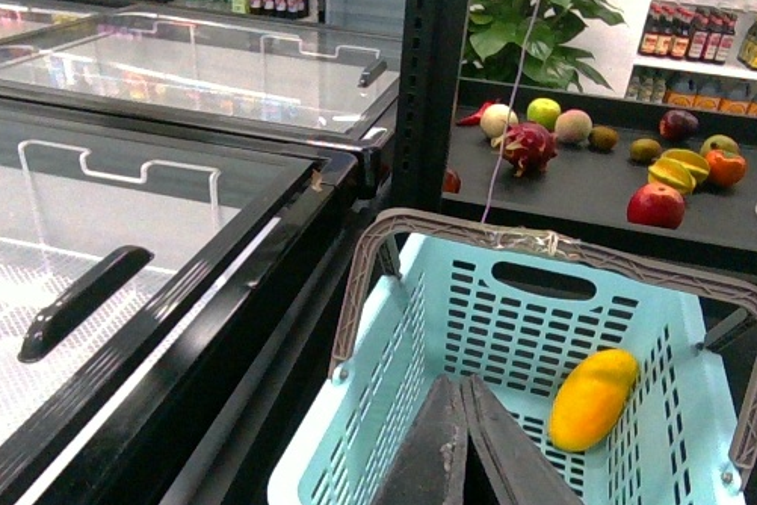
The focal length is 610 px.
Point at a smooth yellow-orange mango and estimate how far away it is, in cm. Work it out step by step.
Pixel: (594, 393)
Edge pixels: (566, 449), (616, 349)
Size in pixels = sqrt((616 - 566)**2 + (449 - 349)**2) = 112 px
True size ~ 11.7 cm
Distance from the camera = focal length * true size / size in pixels = 610 * 11.7 / 112 = 63.7 cm
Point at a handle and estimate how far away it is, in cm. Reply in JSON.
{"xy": [103, 280], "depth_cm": 57.0}
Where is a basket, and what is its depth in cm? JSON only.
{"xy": [664, 481], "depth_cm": 47.9}
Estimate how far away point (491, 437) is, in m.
0.080
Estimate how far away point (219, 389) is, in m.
0.552
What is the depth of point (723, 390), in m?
0.454
